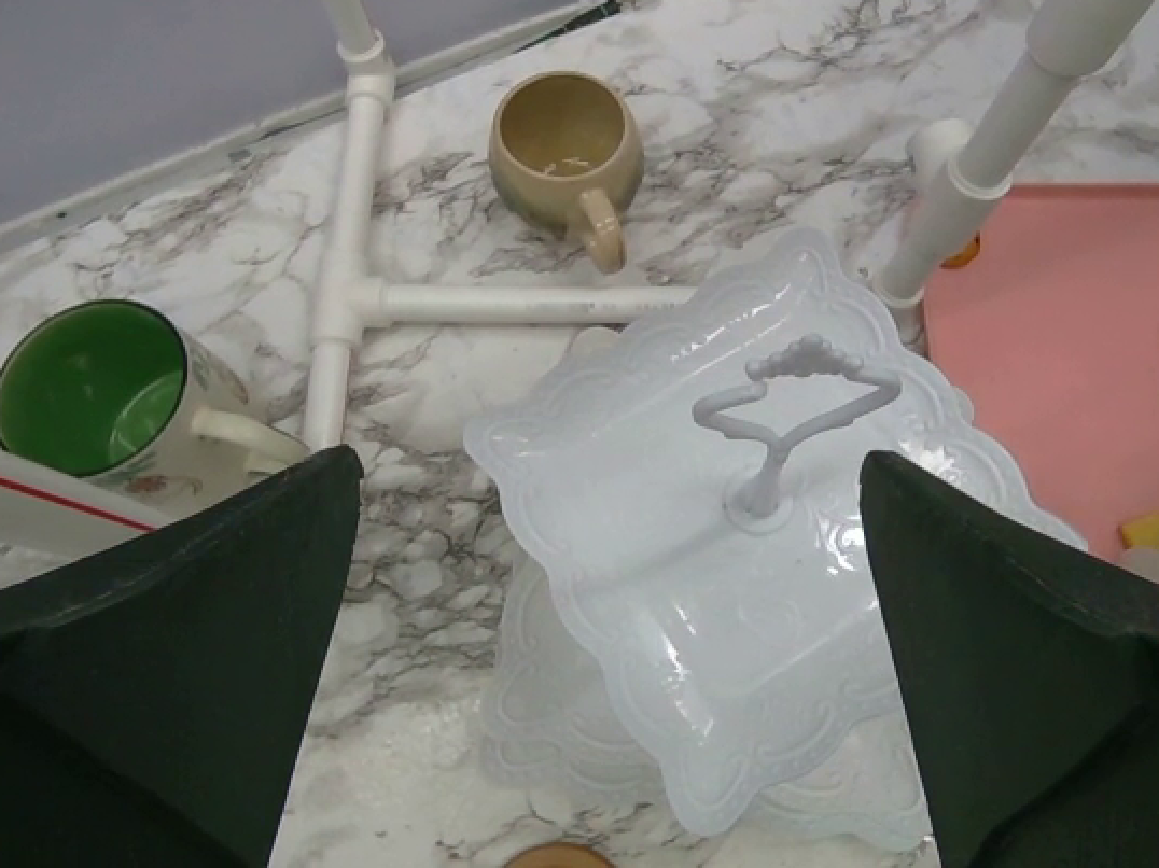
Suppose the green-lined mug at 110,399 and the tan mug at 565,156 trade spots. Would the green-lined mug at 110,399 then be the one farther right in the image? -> yes
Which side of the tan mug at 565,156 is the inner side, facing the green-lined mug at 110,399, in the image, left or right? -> left
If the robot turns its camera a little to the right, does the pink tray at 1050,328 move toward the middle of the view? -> yes
